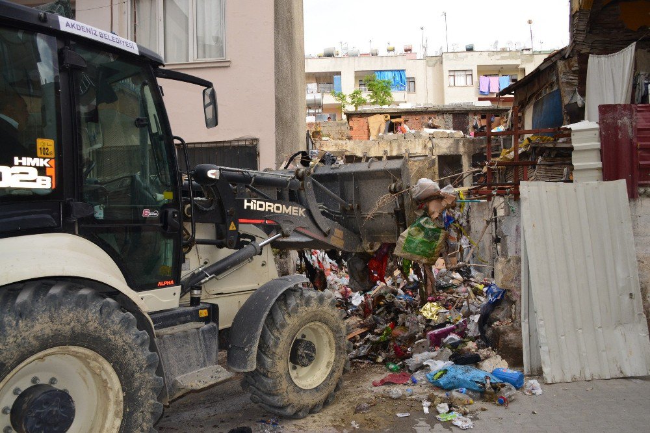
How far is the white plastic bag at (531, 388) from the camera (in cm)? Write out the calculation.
Edge pixels: (523, 391), (542, 391)
Actual size: about 18.2 cm
Size in pixels = 542 - 523 = 19 px
Focal length: about 520 px
Depth = focal length * actual size / size in pixels = 520 * 18.2 / 19 = 498.1 cm
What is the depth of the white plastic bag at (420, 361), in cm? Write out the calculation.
Edge pixels: (408, 369), (437, 351)
Actual size: about 37.0 cm
Size in pixels = sqrt((437 - 408)^2 + (369 - 351)^2) = 34 px
Depth = focal length * actual size / size in pixels = 520 * 37.0 / 34 = 565.9 cm
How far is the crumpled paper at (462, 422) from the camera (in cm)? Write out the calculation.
Edge pixels: (452, 419), (473, 426)
Actual size: about 17.6 cm
Size in pixels = sqrt((473 - 452)^2 + (426 - 419)^2) = 22 px
Depth = focal length * actual size / size in pixels = 520 * 17.6 / 22 = 416.0 cm
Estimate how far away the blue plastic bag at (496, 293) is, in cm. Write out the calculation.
Edge pixels: (493, 283), (493, 303)
Actual size: about 23.6 cm
Size in pixels = 303 - 283 = 20 px
Depth = focal length * actual size / size in pixels = 520 * 23.6 / 20 = 613.6 cm
